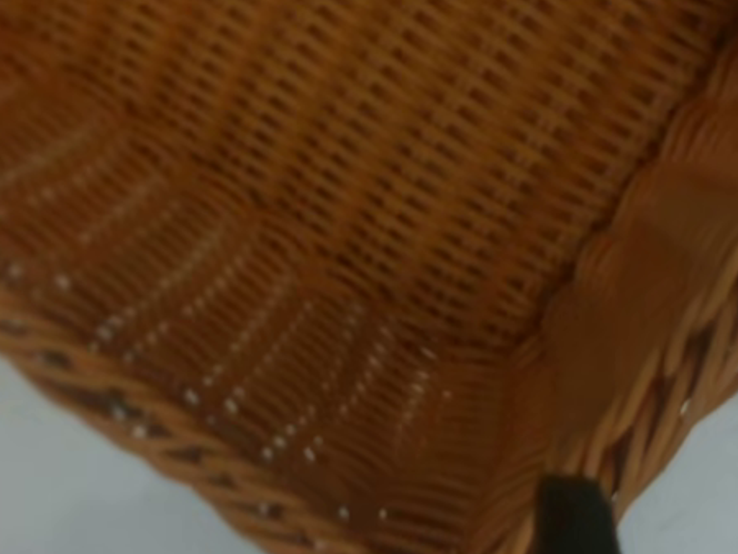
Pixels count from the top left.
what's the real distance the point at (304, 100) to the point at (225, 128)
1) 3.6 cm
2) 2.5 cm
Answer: 2) 2.5 cm
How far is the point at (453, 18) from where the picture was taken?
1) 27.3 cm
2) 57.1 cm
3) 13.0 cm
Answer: 1) 27.3 cm
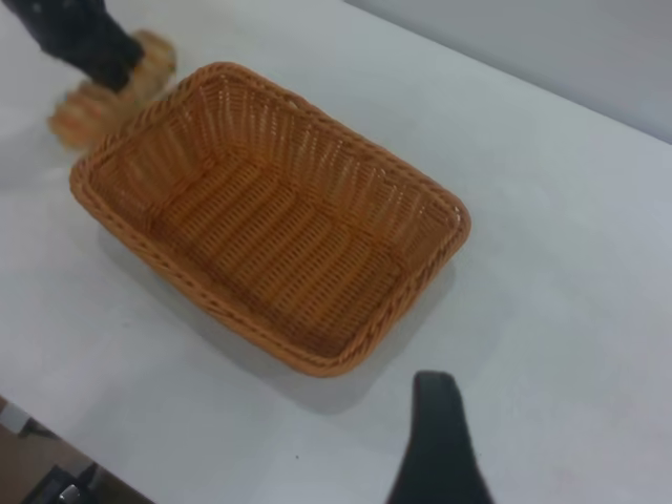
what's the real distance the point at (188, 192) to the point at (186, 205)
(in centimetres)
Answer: 1.6 cm
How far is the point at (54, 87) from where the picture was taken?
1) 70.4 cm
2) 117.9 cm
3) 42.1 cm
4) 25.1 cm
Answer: 1) 70.4 cm
